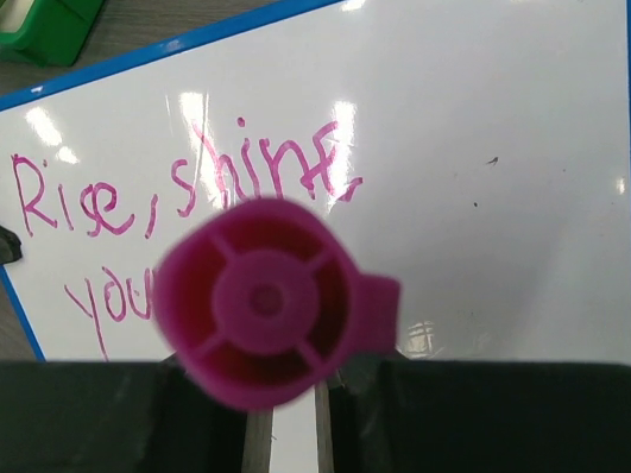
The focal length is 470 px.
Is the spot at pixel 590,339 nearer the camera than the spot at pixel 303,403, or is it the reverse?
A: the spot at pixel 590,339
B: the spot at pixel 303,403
A
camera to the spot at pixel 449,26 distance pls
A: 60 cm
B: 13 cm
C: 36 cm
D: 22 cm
B
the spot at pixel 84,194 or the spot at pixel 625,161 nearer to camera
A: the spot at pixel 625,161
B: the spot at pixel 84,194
A
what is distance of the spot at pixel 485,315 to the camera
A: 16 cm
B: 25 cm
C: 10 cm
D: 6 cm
A
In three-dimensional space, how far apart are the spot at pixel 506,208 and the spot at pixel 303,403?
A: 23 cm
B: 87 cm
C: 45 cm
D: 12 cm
D
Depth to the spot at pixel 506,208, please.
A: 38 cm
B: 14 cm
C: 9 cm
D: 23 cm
B
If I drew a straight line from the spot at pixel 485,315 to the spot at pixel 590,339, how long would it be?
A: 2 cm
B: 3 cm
B
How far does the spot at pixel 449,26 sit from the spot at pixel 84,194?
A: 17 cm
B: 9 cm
A
